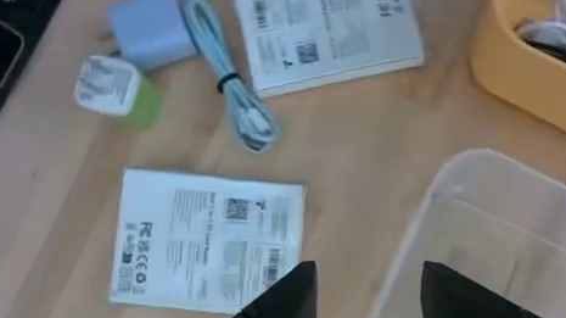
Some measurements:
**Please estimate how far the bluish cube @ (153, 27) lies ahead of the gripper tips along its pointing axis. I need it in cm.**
16.4 centimetres or so.

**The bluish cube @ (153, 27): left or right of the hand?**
For the bluish cube @ (153, 27), it's left.

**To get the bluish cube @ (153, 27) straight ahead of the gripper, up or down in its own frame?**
The gripper should go up.

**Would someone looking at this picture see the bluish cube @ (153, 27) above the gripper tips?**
Yes.

